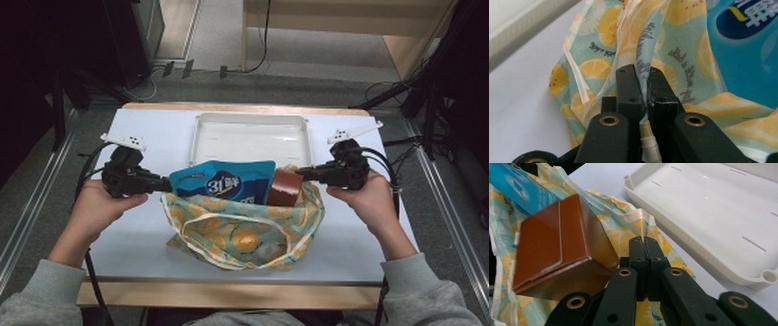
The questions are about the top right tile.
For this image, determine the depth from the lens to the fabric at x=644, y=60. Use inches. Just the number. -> 4.0
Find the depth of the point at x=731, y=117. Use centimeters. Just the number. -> 10.2
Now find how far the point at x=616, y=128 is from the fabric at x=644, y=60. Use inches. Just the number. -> 1.6
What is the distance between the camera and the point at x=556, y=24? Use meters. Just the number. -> 0.289
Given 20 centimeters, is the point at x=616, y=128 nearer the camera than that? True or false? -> True
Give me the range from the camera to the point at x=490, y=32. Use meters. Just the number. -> 0.241
